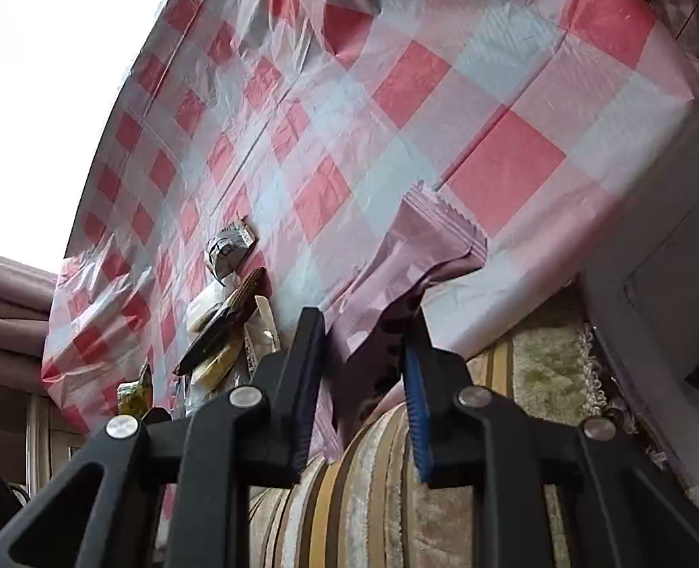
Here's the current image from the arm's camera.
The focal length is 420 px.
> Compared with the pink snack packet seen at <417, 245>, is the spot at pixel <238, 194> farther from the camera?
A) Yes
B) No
A
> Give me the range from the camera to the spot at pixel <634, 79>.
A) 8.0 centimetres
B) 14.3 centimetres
B
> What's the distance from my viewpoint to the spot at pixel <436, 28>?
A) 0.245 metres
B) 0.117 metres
A
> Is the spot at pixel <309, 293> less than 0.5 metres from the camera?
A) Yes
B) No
A
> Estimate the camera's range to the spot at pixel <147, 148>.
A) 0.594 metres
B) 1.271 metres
A
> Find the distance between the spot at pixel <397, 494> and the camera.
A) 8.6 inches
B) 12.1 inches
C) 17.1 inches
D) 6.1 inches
D
